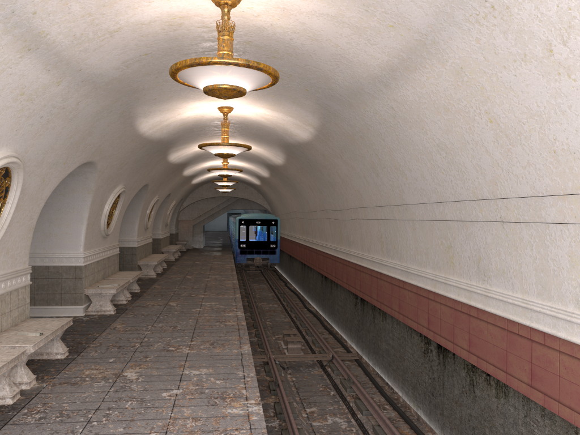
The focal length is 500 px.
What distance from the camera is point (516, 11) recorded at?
329cm

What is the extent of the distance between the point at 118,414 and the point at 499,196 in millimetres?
4320

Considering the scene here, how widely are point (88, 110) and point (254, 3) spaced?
116 inches

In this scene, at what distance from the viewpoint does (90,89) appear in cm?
597

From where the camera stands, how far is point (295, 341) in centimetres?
1128

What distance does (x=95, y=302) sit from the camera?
9.95 meters

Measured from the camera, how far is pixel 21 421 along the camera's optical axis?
4.77 m

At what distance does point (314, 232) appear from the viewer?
16.0 metres

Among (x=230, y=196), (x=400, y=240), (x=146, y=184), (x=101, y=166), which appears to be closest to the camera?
(x=400, y=240)

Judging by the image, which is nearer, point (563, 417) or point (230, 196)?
point (563, 417)

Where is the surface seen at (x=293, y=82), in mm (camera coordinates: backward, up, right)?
(-7120, 1907, 44)

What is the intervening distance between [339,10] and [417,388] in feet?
18.7

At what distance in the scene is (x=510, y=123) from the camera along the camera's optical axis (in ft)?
13.8

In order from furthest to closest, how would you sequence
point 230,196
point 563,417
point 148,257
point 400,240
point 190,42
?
point 230,196
point 148,257
point 400,240
point 190,42
point 563,417

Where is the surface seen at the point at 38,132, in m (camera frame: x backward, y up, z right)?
(-5.82, 0.99, -2.91)

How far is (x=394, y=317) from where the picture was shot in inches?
346

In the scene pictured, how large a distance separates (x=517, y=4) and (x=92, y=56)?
4.05m

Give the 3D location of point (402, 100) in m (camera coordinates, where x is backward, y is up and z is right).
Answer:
(-5.56, 1.30, 1.25)

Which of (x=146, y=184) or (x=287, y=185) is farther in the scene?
(x=287, y=185)

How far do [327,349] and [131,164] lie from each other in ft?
19.2

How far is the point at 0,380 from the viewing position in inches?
206

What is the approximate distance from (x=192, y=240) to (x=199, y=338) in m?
22.3

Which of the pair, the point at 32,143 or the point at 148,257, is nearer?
the point at 32,143
